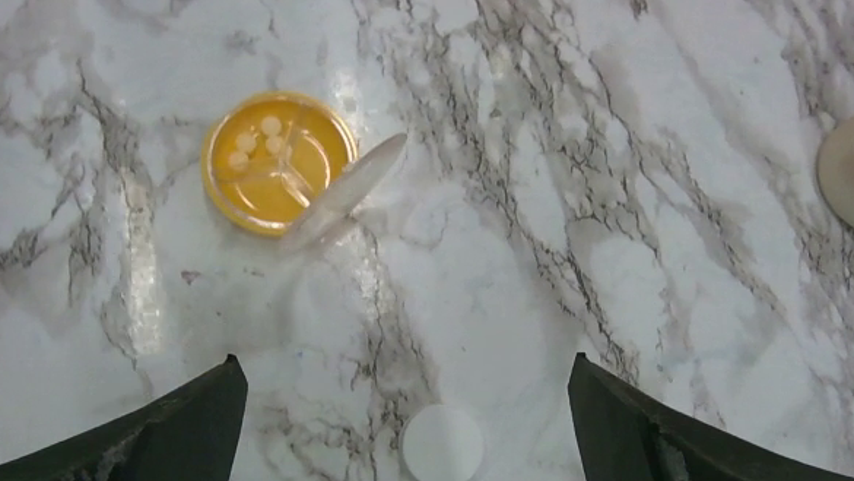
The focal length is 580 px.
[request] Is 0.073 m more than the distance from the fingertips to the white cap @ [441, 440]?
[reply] nope
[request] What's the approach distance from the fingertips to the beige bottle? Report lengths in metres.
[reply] 0.183
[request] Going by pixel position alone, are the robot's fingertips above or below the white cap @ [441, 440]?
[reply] above
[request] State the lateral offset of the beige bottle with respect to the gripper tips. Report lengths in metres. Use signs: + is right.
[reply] 0.248
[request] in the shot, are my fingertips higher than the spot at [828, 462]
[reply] yep
